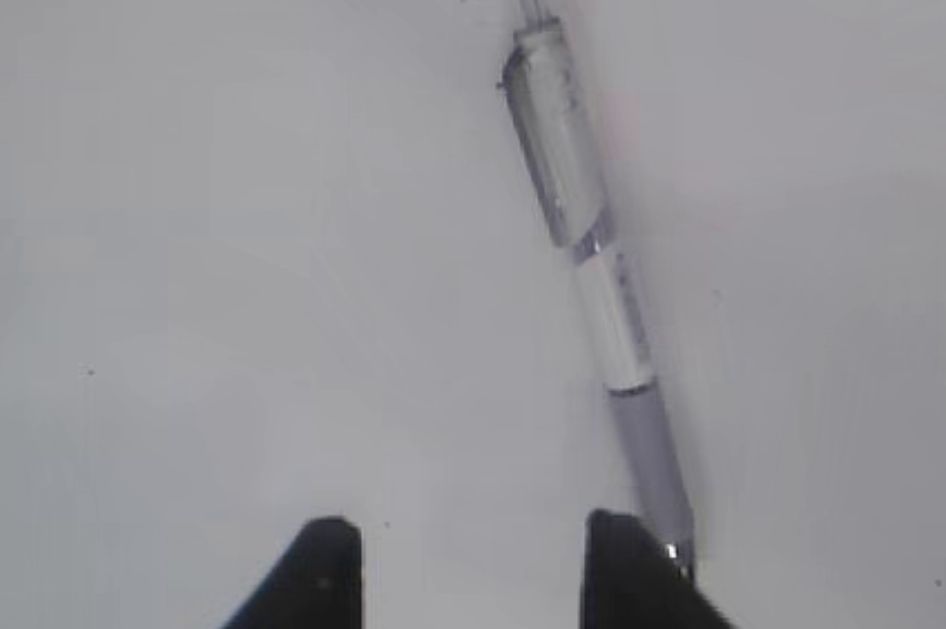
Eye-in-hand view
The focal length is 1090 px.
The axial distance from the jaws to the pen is 128mm.
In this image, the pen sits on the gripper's right.
